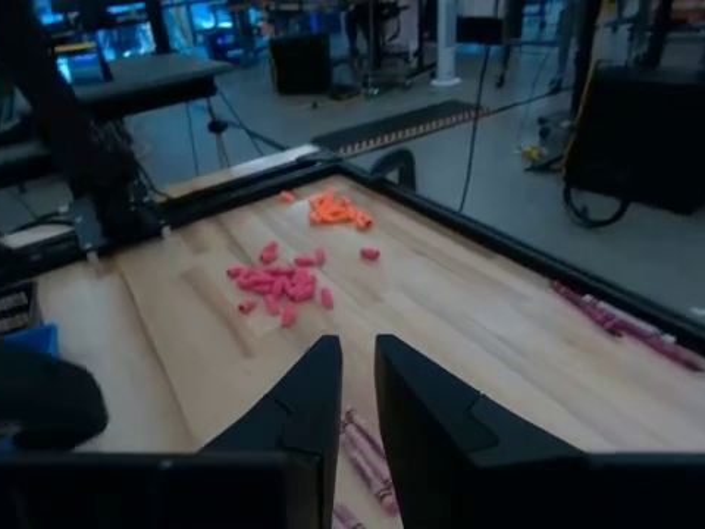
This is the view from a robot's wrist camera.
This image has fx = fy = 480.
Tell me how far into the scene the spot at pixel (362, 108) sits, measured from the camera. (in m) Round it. Depth: 4.05 m.
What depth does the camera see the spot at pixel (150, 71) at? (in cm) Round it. 109 cm or so.
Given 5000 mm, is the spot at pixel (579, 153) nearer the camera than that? yes
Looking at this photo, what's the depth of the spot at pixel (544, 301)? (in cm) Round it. Maybe 49 cm.
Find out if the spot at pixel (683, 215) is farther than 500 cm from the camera no
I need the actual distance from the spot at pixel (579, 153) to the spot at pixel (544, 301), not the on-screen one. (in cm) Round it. Looks like 211 cm.
